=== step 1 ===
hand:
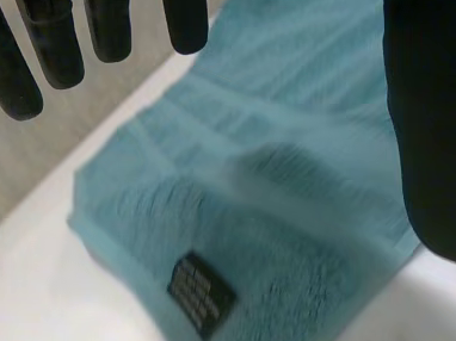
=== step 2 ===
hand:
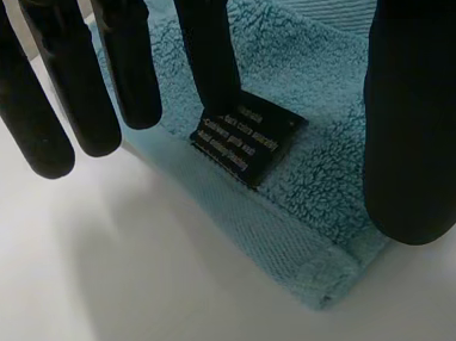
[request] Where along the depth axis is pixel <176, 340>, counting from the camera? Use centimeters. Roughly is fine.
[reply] 12
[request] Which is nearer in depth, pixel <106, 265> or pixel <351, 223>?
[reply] pixel <351, 223>
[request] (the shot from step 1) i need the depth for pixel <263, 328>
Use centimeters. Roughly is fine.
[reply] 19
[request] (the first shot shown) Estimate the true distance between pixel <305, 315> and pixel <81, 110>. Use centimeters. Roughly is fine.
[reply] 54
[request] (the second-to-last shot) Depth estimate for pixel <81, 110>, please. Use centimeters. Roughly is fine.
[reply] 65
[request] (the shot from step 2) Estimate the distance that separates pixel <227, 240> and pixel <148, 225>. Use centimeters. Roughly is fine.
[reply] 4
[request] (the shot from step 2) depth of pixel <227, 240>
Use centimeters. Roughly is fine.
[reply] 14
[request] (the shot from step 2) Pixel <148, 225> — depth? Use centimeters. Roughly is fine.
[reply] 17
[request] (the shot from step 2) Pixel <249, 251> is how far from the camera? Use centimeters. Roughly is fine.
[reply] 13
